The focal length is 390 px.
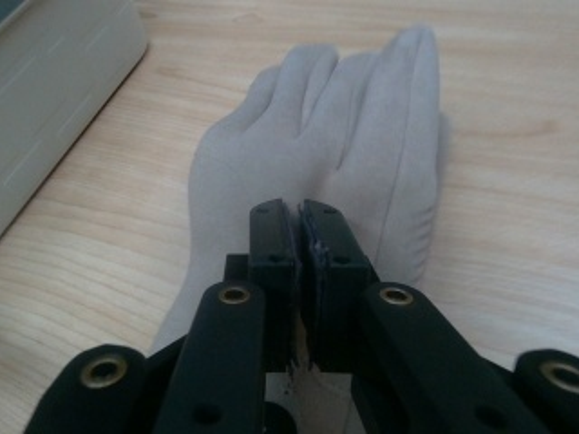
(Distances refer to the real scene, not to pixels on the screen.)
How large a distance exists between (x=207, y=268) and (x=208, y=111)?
10.3 cm

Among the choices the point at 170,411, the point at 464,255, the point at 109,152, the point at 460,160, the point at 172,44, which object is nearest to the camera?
the point at 170,411

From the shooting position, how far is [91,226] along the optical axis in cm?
18.5

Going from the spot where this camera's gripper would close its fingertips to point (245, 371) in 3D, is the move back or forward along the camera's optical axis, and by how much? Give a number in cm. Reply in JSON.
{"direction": "back", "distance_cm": 6.0}

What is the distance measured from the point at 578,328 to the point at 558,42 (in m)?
0.15

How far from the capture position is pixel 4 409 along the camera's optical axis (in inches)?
5.68

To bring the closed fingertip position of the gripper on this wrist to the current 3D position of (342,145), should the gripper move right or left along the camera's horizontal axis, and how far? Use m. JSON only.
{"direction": "right", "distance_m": 0.022}

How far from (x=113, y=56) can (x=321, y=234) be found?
0.20 meters

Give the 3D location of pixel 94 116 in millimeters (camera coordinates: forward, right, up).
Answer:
(227, -117, 61)

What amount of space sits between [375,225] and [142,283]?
10.1 centimetres

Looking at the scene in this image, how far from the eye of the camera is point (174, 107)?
222mm

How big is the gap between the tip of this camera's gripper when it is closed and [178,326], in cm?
6.1

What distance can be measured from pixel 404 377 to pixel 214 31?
25.4cm

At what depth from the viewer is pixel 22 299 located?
169mm

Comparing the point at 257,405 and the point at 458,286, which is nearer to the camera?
the point at 257,405

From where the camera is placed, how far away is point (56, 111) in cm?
19.6

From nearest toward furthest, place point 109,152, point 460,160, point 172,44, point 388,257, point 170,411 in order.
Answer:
point 170,411 < point 388,257 < point 460,160 < point 109,152 < point 172,44

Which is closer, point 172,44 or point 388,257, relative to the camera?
point 388,257

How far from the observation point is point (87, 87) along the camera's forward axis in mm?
211

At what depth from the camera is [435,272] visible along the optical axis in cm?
15.4

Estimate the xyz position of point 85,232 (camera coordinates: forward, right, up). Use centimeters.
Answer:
(18.4, -10.0, -0.8)

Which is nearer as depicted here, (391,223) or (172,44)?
(391,223)

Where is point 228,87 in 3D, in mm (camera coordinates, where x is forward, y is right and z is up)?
(224, -35, 75)

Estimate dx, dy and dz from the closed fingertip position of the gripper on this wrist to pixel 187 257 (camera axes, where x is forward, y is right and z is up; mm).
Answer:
(57, -43, -12)

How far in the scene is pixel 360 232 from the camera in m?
0.14

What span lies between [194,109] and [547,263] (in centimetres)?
17.9

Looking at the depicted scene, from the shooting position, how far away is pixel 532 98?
191 millimetres
